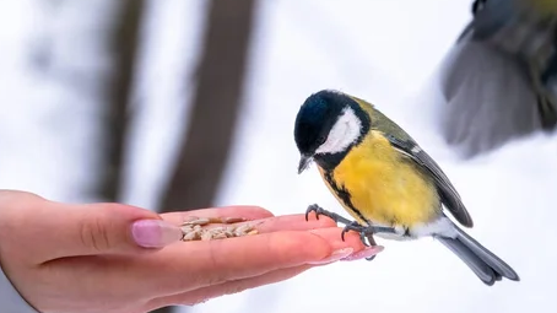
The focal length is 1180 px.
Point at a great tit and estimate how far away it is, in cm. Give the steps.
Location: (385, 181)
Edges: (302, 107), (518, 279)
Size in the image = √((518 − 302)² + (279 − 107)²) = 276 px
Actual size ≈ 12.3 cm
Depth = focal length × actual size / size in the image = 1180 × 12.3 / 276 = 52.6 cm
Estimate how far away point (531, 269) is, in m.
0.642
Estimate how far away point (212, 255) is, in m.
0.419
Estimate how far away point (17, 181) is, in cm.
71.0
